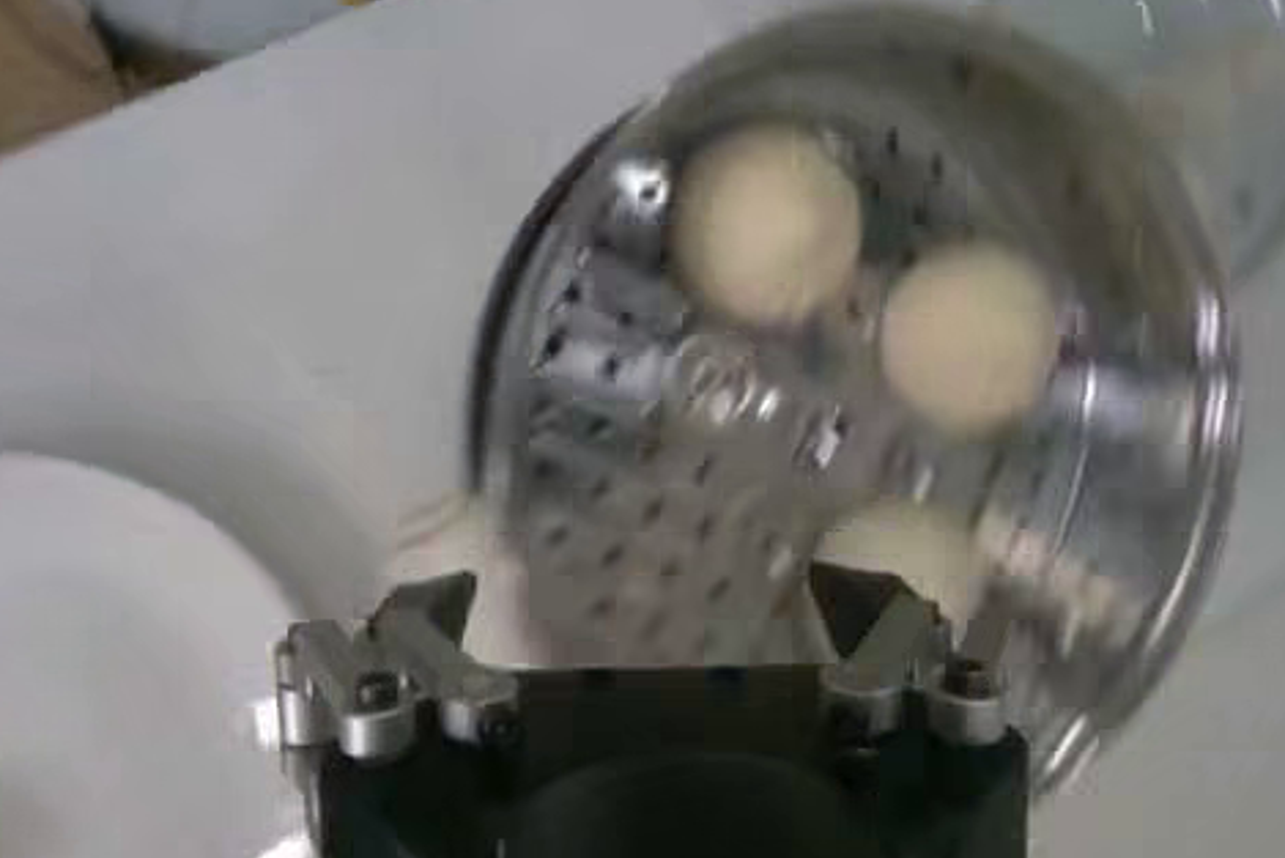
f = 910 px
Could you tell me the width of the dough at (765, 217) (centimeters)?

7.0 centimeters

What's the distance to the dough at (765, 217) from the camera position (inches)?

12.7 inches

